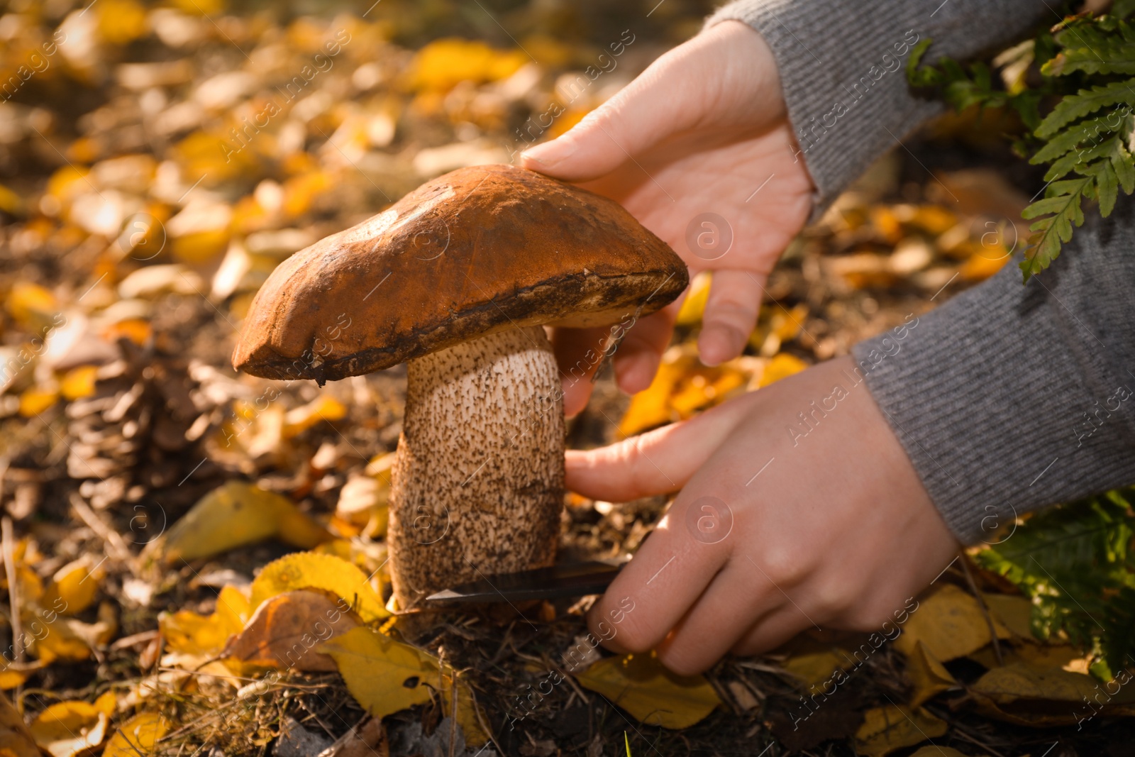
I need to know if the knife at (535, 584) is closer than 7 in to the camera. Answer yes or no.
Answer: no
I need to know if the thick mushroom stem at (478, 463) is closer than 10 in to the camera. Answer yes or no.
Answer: no
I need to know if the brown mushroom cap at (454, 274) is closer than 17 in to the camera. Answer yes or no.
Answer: yes
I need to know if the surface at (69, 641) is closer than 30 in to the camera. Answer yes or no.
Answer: yes
